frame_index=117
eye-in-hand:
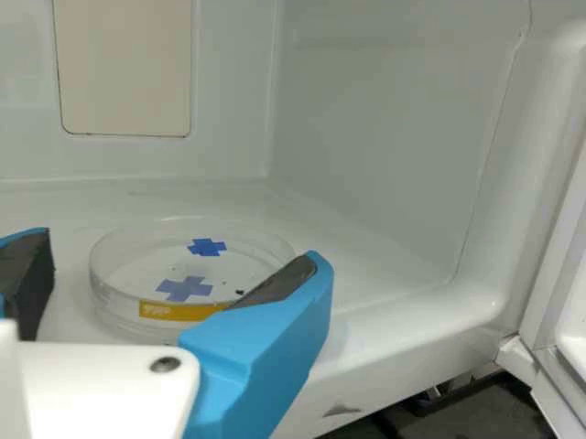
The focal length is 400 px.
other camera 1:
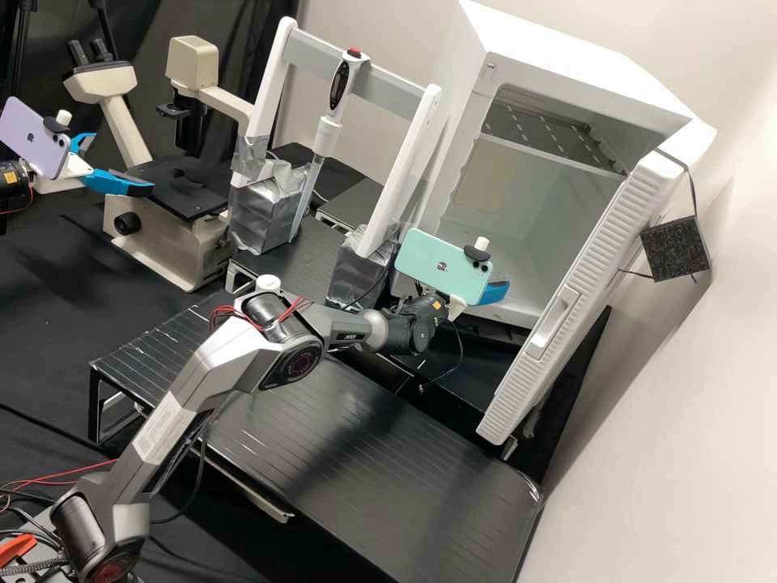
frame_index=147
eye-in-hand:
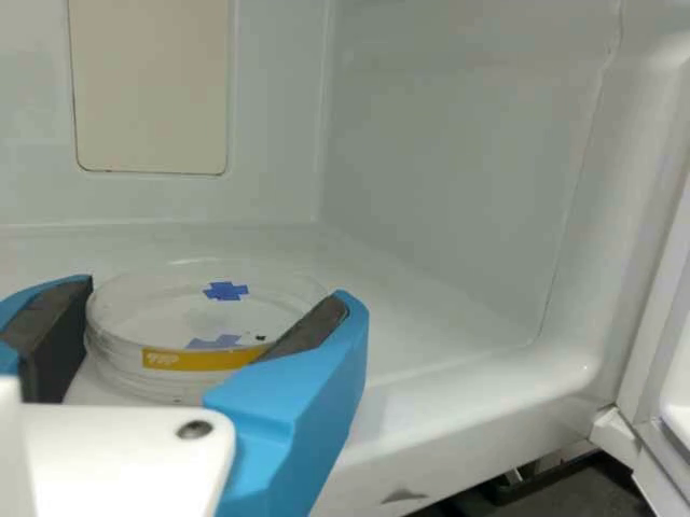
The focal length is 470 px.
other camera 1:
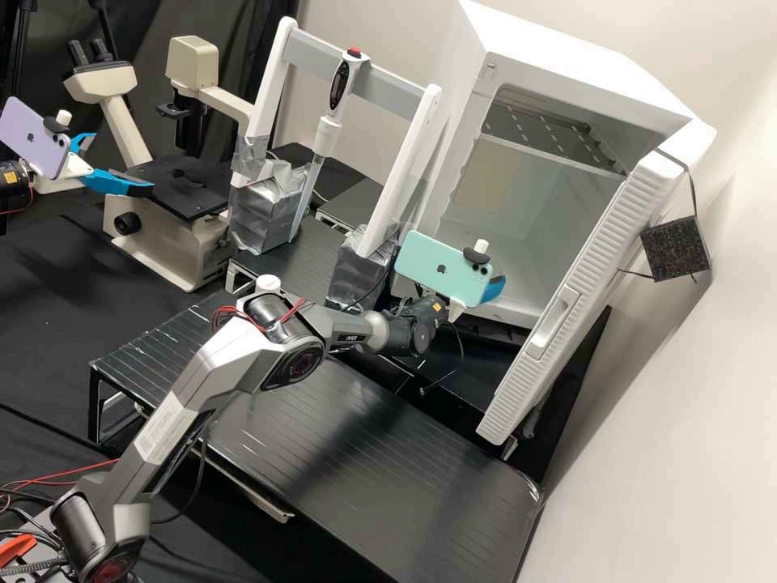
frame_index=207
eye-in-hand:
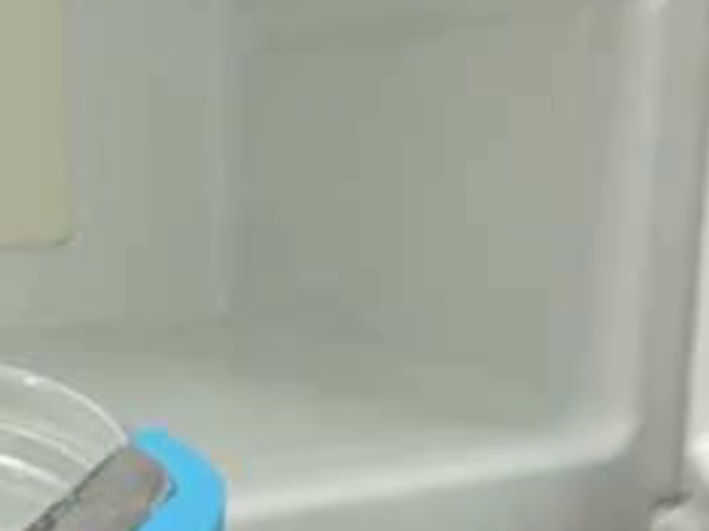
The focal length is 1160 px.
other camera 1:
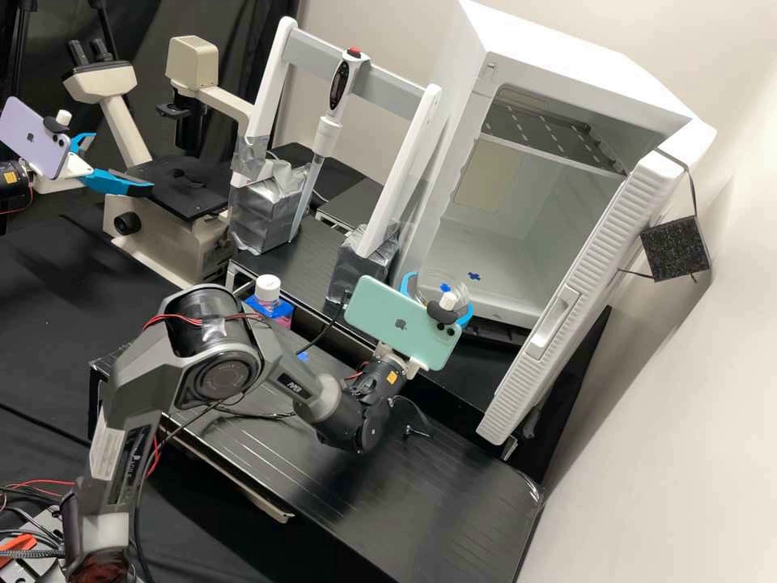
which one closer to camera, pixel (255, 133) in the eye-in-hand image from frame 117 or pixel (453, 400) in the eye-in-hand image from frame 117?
pixel (453, 400) in the eye-in-hand image from frame 117
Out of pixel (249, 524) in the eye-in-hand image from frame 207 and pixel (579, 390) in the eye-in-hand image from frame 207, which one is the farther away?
pixel (579, 390) in the eye-in-hand image from frame 207
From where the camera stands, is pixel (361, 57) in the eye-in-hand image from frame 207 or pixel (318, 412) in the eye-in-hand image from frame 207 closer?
pixel (318, 412) in the eye-in-hand image from frame 207
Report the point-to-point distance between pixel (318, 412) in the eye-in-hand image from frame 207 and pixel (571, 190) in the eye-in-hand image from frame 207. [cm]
10.6
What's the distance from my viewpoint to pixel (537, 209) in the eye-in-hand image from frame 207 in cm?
39.1
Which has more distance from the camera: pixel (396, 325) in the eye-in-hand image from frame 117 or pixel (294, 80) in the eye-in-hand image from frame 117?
pixel (294, 80) in the eye-in-hand image from frame 117
